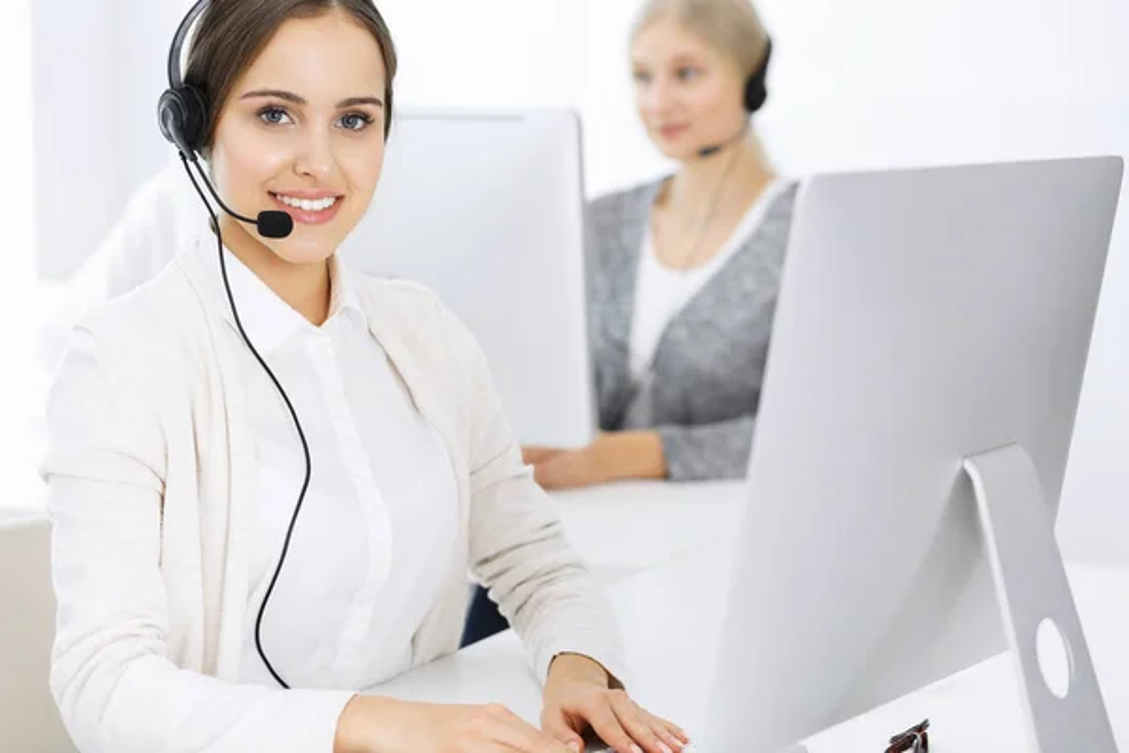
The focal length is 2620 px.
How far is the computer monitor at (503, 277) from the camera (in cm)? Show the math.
Endpoints: (518, 108), (520, 443)
Actual span ~ 31.1 cm
Span in the image = sqrt((520 - 518)**2 + (443 - 108)**2) = 335 px
Depth = focal length * actual span / span in the image = 2620 * 31.1 / 335 = 243.2 cm
